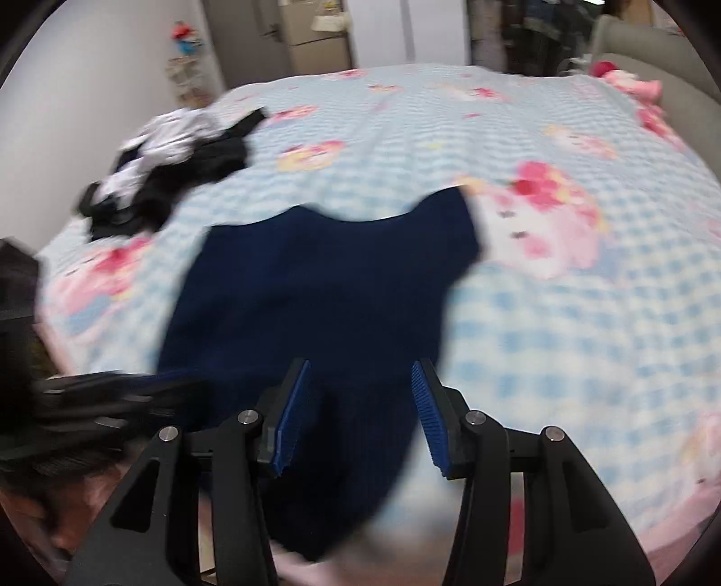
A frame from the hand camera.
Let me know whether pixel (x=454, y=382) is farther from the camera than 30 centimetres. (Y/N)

N

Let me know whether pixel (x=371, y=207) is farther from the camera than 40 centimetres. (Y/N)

N

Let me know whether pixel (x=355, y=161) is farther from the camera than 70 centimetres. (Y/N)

N

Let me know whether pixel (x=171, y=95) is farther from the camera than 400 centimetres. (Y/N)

N

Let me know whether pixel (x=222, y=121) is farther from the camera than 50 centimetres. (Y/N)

Y

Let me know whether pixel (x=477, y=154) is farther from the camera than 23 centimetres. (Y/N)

Y

